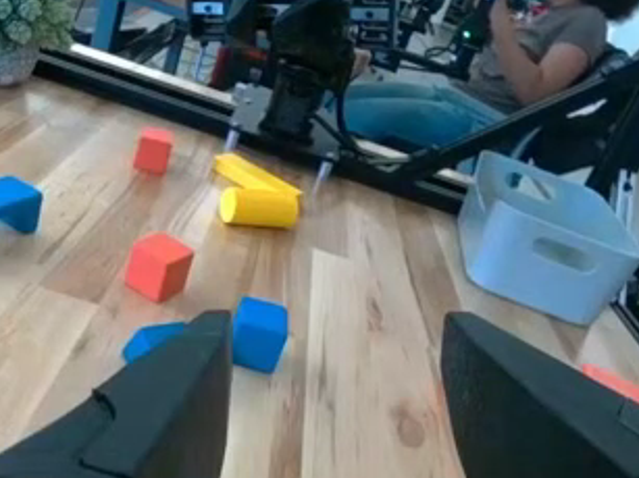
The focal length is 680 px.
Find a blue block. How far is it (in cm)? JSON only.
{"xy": [3, 200], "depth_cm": 41.8}
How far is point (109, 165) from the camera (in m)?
0.59
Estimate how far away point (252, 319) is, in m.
0.39
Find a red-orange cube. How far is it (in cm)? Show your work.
Position in the image: (161, 254)
Opposite edges: (150, 297), (168, 235)
Size in the image = √((168 - 150)² + (297 - 235)²) = 65 px
True size ≈ 4.1 cm
Distance from the camera = focal length · true size / size in the image = 680 · 4.1 / 65 = 42.9 cm
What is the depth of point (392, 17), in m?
0.59
